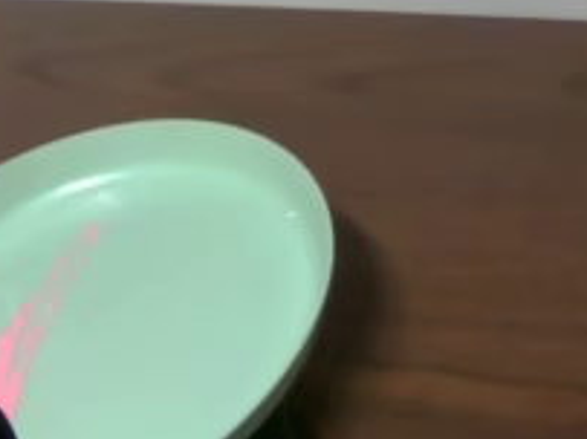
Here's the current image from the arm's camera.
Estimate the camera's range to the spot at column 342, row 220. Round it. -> I'd say 17 inches.
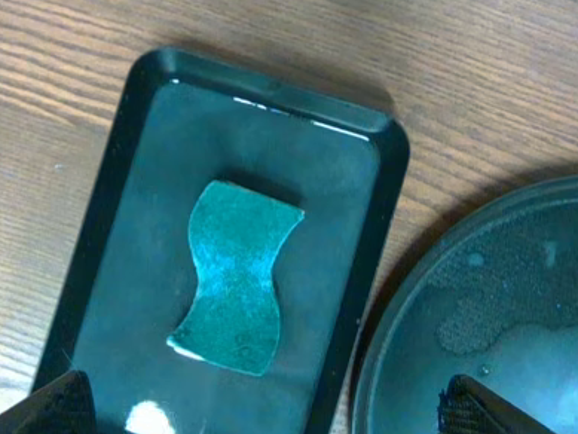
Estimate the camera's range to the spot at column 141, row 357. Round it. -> I'd say 13 inches.
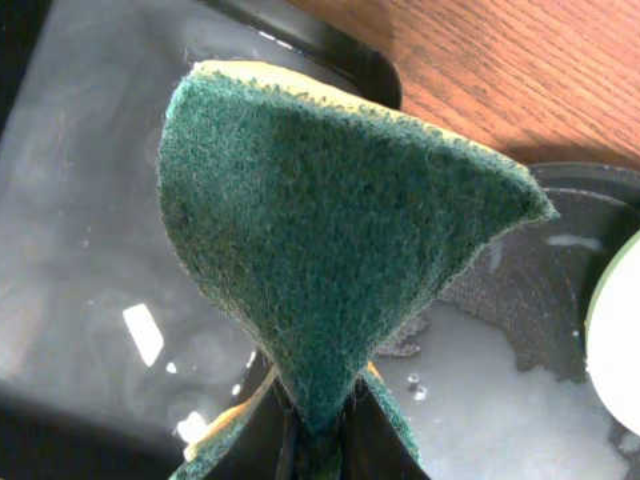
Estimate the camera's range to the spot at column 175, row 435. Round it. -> I'd say 10 inches.
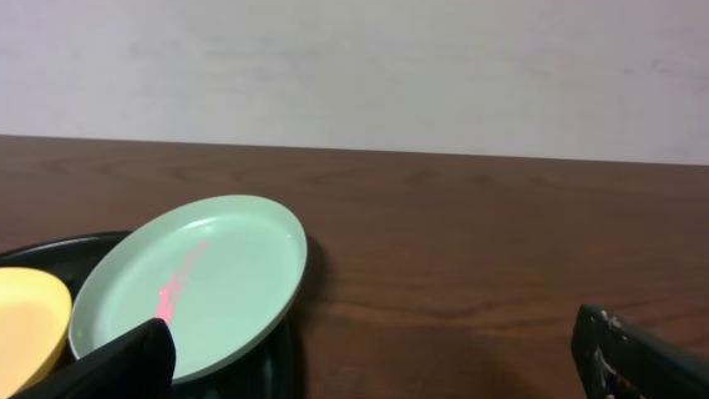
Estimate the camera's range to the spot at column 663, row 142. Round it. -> I'd say 22 inches.
